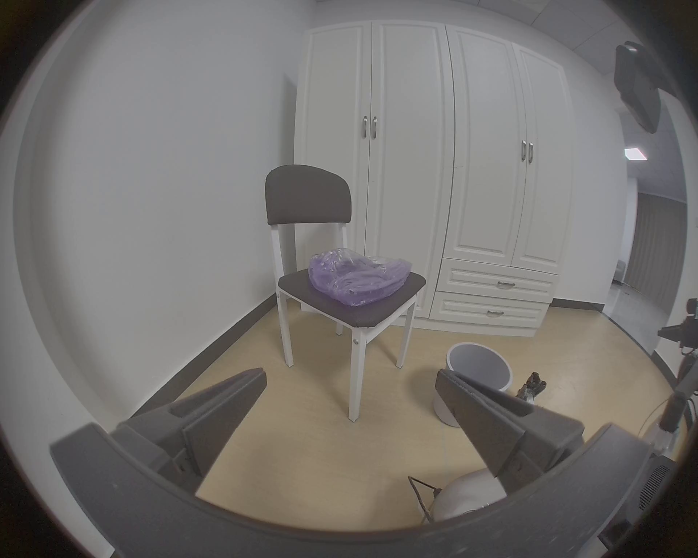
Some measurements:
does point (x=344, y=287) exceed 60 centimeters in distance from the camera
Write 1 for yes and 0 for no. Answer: 0
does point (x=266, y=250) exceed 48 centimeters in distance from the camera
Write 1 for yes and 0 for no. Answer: 1
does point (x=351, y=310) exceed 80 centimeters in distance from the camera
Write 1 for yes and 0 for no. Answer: 0
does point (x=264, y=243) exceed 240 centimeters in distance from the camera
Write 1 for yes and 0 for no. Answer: 0
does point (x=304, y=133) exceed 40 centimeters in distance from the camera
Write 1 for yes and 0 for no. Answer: 1
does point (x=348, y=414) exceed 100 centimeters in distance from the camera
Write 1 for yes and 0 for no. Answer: 0
